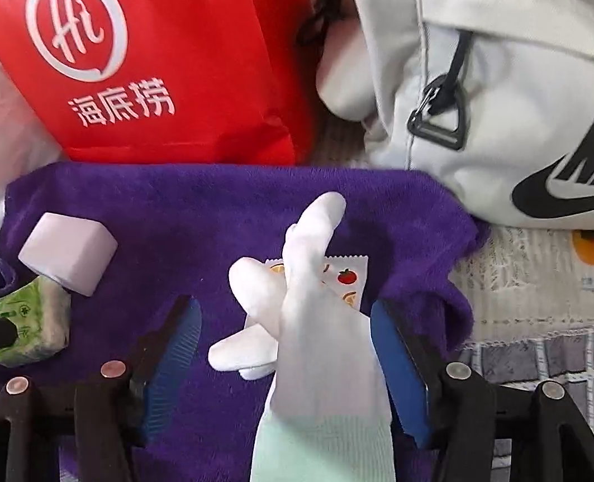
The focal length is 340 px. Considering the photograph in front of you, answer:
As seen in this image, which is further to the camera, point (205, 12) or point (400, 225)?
point (400, 225)

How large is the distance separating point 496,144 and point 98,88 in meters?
0.244

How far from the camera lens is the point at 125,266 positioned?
0.226m

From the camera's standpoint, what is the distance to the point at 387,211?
18.7 centimetres

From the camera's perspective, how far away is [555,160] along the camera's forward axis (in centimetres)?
14.0

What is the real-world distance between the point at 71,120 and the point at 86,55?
0.078m

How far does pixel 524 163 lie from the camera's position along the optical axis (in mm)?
151

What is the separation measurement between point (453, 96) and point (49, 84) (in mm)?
269

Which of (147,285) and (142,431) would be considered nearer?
(142,431)

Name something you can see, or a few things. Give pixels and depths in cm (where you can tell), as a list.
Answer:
- pale grey Nike bag (530, 85): 12.5 cm
- mint-green cuff (323, 469)

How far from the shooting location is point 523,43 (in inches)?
4.49

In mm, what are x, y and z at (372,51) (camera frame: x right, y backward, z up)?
(41, -159, 100)

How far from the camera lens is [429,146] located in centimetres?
17.3

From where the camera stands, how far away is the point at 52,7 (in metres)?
0.130

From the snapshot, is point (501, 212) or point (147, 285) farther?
point (147, 285)

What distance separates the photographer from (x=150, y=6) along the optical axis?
134 millimetres

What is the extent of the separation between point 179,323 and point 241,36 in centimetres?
13.8

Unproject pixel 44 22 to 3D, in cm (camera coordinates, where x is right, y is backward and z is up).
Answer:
(-15.8, -13.8, 13.3)
